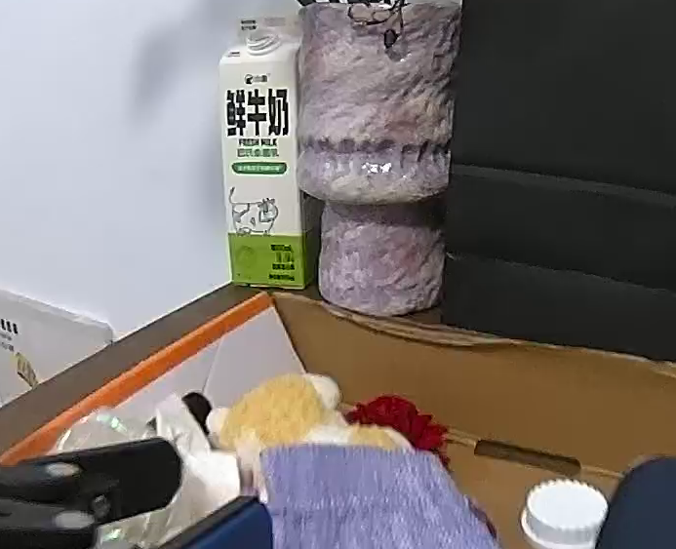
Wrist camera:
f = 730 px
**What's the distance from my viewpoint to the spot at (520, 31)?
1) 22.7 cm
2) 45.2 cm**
2)

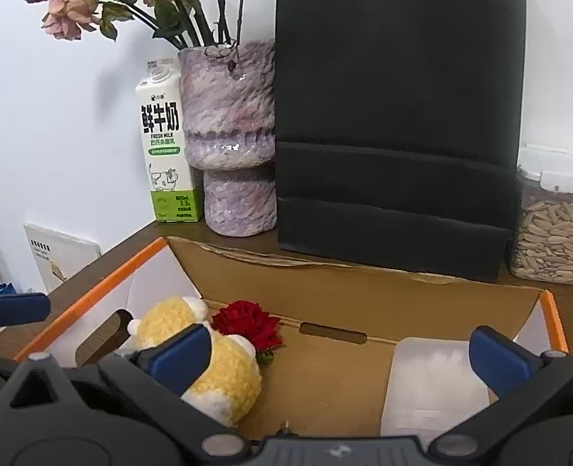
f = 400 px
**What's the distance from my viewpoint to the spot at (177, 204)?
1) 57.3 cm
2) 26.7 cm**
1)

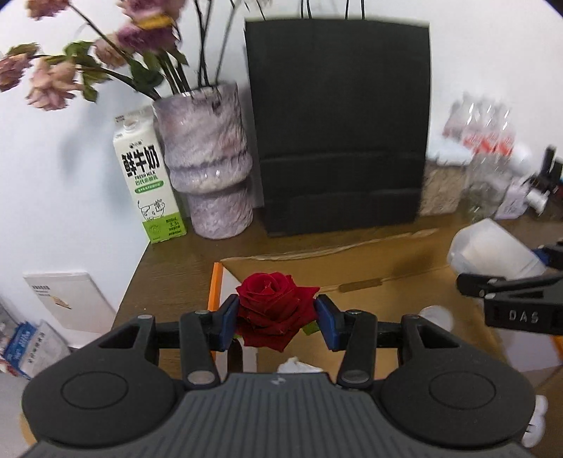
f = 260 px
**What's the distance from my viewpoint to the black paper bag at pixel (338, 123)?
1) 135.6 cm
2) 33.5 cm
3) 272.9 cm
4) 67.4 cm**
2)

